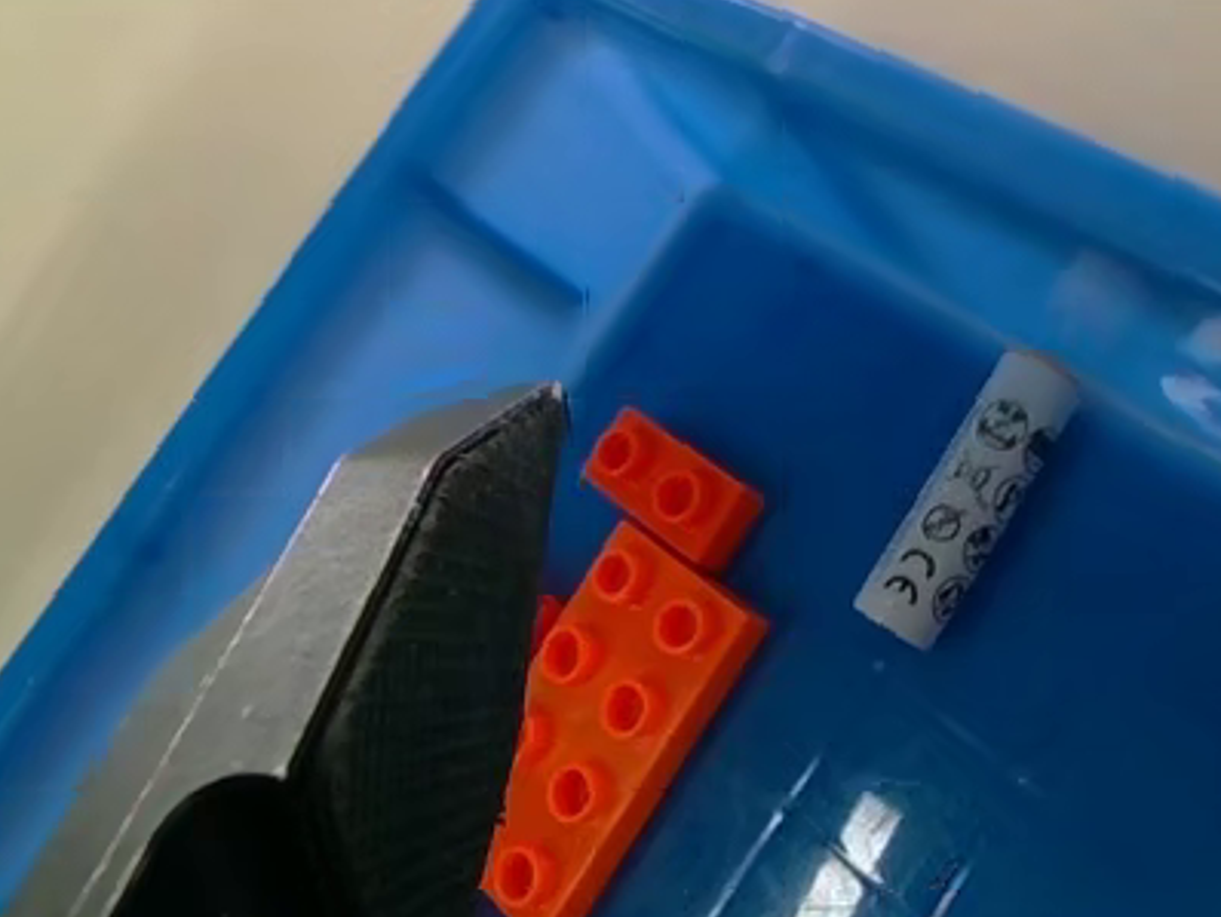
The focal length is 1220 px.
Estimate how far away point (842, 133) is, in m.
0.17
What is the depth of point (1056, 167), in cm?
13.8
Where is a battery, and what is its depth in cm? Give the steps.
Pixel: (967, 492)
Edges: (890, 629), (1051, 364)
Size in pixels = √((1051 - 890)² + (629 - 364)²) = 310 px
Actual size ≈ 4.7 cm
Depth = focal length · actual size / size in pixels = 1220 · 4.7 / 310 = 18.5 cm
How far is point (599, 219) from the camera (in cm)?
22.6
